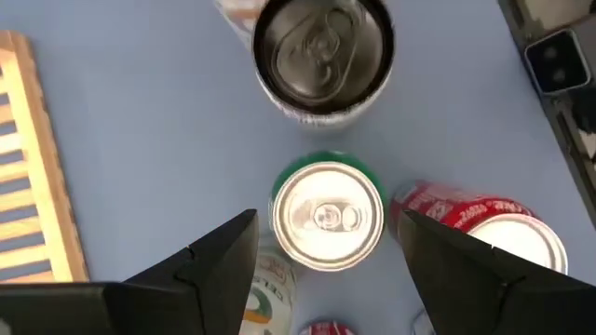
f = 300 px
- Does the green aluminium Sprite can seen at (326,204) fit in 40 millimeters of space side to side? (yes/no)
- no
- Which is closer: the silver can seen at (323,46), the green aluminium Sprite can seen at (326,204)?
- The silver can, I think.
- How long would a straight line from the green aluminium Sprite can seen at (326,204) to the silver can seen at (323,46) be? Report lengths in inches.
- Approximately 2.9 inches.
